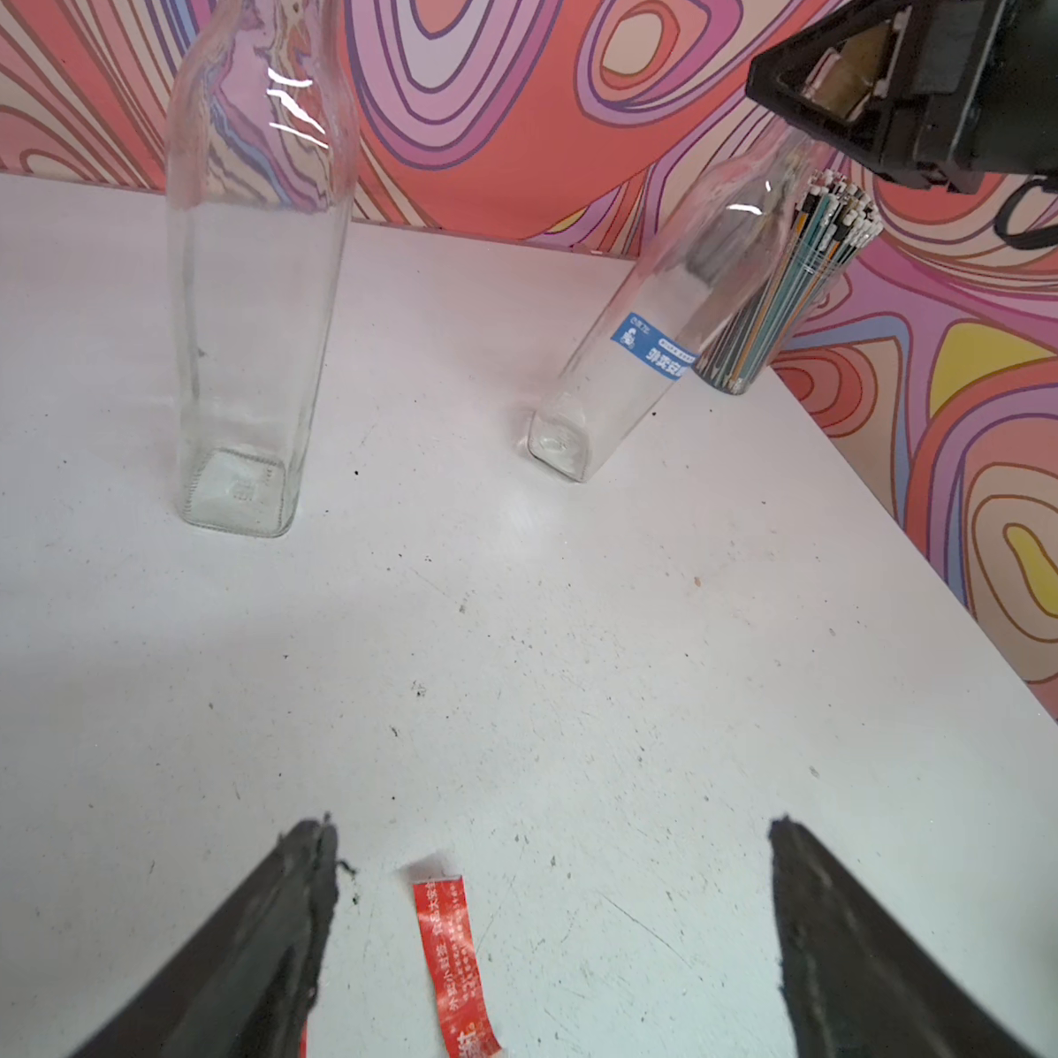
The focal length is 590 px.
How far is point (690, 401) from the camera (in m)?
0.580
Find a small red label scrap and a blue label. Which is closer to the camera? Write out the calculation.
Small red label scrap: pixel (442, 901), depth ≈ 25.0 cm
Blue label: pixel (648, 345), depth ≈ 36.8 cm
Compare the depths: 25.0 < 36.8
Closer: small red label scrap
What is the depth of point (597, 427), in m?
0.416
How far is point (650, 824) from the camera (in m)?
0.310
